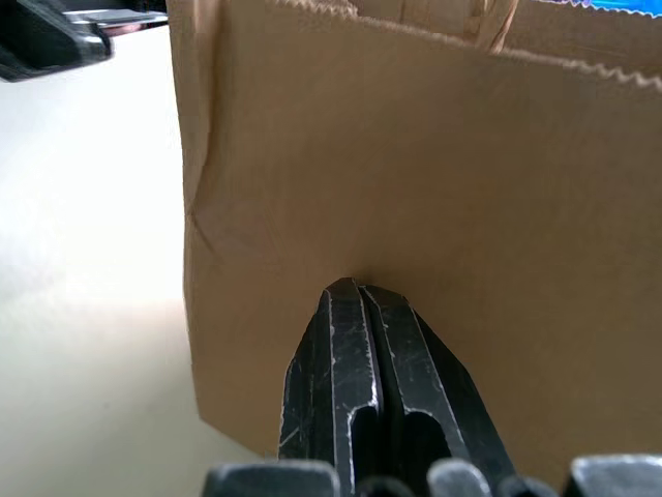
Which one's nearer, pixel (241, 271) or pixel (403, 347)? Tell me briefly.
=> Pixel (403, 347) is in front.
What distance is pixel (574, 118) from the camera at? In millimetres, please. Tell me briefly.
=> I'd say 63 millimeters.
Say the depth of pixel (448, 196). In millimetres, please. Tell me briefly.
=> Its depth is about 77 millimeters.
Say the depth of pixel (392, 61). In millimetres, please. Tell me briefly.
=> Somewhere near 70 millimeters.
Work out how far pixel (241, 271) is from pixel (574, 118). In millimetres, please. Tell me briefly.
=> I'd say 84 millimeters.
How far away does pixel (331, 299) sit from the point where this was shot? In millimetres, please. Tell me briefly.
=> Its depth is about 83 millimeters.
